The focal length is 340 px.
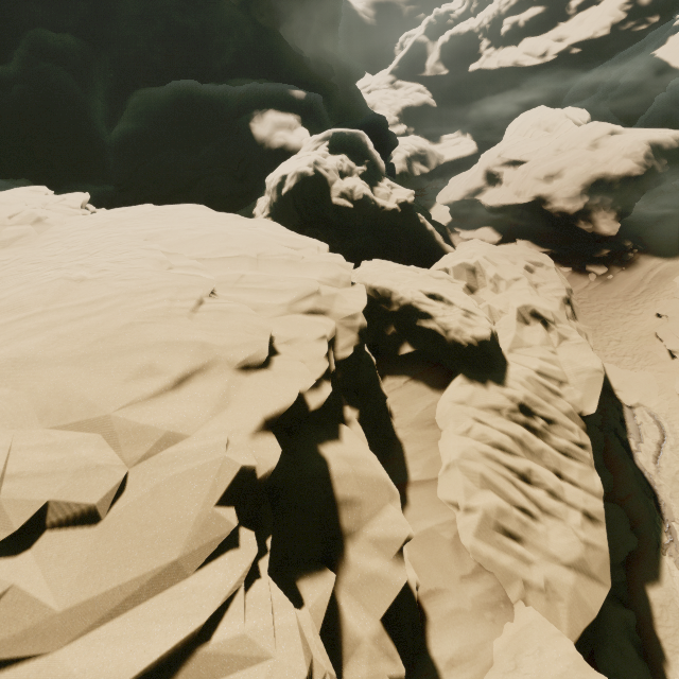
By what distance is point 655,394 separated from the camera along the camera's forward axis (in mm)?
15539

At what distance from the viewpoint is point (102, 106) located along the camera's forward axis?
25266 mm

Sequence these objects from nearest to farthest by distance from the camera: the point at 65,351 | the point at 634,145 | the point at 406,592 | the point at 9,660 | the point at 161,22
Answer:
the point at 9,660 < the point at 65,351 < the point at 406,592 < the point at 634,145 < the point at 161,22

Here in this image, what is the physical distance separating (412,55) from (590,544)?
228ft

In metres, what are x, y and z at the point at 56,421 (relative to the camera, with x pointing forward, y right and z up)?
(5.09, -4.24, -1.23)

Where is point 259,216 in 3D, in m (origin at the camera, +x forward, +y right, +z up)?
(19.81, -4.67, 7.15)

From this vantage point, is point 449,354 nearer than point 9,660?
No

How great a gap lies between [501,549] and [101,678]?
28.7 feet

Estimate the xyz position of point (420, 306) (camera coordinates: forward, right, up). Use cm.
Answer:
(1249, 299, 123)

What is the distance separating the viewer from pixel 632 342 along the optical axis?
717 inches

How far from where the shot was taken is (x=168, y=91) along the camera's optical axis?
24.8 m

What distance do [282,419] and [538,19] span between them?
57.1 m

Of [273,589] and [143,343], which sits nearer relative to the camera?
[273,589]

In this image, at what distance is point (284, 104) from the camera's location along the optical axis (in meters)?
24.2

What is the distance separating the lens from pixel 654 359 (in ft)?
55.7

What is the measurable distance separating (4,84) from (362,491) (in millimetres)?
31980

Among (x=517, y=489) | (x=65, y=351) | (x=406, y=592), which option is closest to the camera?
(x=65, y=351)

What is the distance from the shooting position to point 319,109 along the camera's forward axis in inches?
1003

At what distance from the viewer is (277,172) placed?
60.2 feet

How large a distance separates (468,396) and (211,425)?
28.2ft

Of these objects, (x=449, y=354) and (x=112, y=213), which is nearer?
(x=449, y=354)

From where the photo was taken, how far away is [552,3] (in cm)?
3894

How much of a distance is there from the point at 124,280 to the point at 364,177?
1558cm
